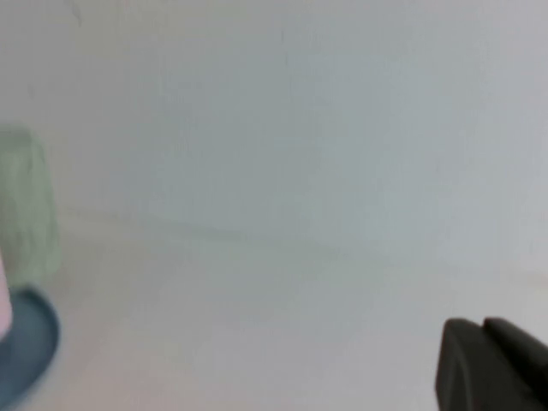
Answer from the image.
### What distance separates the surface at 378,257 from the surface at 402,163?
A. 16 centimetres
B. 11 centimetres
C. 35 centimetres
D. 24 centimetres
B. 11 centimetres

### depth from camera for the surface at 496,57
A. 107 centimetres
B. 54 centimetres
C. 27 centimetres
B. 54 centimetres

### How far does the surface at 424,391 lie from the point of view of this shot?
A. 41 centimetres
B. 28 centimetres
A. 41 centimetres

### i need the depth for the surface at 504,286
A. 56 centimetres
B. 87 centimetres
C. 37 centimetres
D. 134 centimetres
A. 56 centimetres

